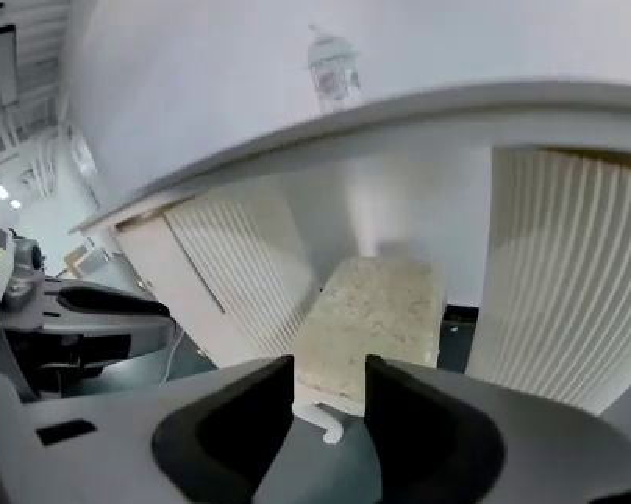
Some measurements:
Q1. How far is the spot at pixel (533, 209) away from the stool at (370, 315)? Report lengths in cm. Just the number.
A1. 30.0

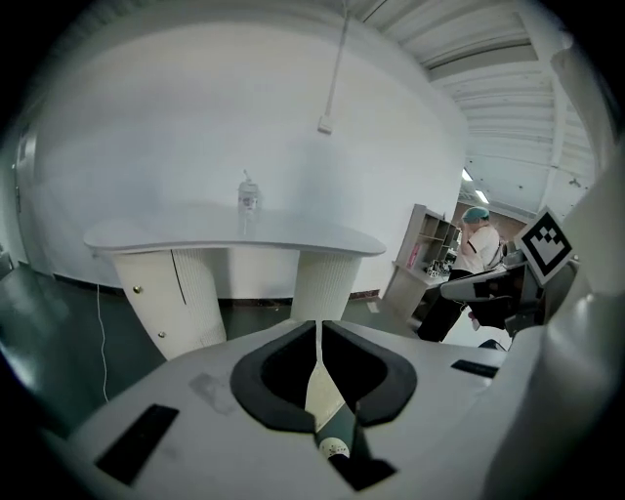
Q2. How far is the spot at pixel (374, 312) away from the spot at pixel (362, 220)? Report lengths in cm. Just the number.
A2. 83.0

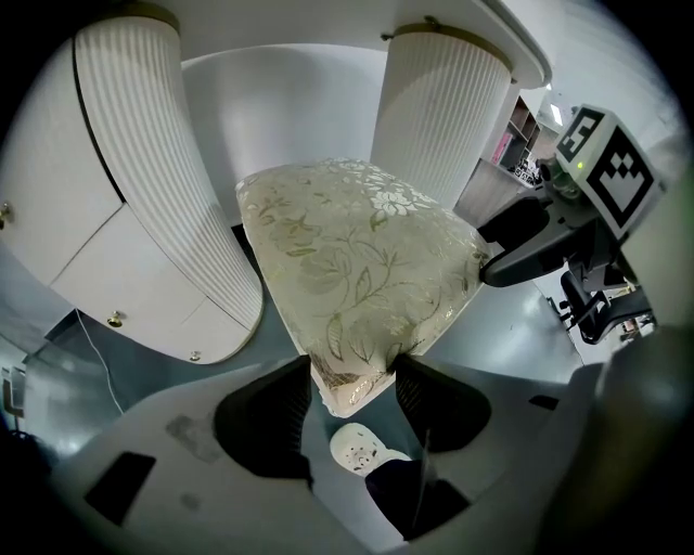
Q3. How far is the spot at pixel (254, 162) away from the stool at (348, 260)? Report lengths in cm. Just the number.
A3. 63.7

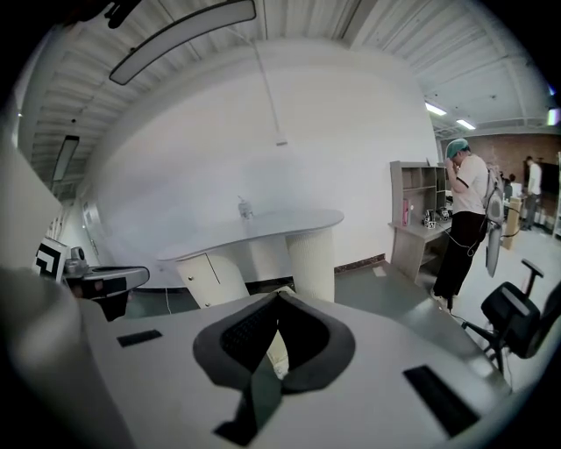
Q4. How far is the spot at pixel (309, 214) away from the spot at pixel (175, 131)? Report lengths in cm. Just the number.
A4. 140.2

